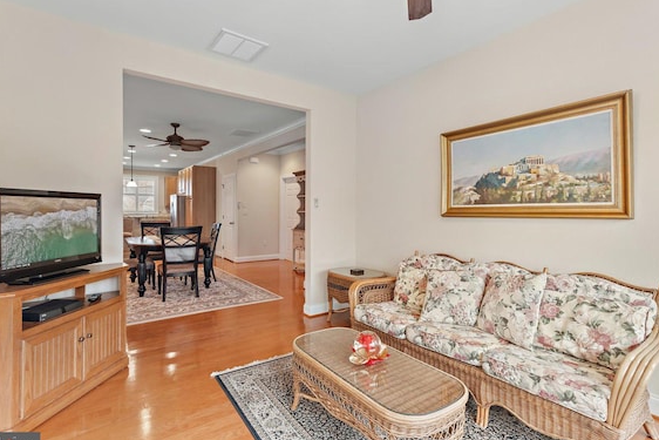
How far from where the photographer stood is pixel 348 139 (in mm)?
4287

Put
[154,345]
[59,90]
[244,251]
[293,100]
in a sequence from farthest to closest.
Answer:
[244,251] → [293,100] → [154,345] → [59,90]

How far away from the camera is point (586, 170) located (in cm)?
229

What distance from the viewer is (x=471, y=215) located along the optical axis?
299 centimetres

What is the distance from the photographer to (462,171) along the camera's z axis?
3.08 metres

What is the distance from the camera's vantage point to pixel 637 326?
5.92ft

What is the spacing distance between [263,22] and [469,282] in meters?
2.58

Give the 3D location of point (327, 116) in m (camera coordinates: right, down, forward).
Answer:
(-0.02, -1.26, 4.09)

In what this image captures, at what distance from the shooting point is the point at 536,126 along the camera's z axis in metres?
2.55

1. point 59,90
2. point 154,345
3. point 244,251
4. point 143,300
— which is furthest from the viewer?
point 244,251

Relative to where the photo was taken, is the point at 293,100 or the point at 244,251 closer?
the point at 293,100

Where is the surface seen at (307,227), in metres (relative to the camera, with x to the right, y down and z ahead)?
(-0.26, 0.08, 4.07)

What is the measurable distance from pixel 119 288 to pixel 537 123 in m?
3.47

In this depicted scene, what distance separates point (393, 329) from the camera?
2.58 meters

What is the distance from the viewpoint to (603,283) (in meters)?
2.11

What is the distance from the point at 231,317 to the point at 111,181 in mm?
1932

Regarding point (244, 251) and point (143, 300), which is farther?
point (244, 251)

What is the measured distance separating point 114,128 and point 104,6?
887mm

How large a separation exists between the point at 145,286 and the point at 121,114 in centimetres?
345

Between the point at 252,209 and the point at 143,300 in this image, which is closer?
the point at 143,300

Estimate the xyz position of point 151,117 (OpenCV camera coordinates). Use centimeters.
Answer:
(-279, -161, 532)

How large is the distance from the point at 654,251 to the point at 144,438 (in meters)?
3.13

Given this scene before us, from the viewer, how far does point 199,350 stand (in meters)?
3.04
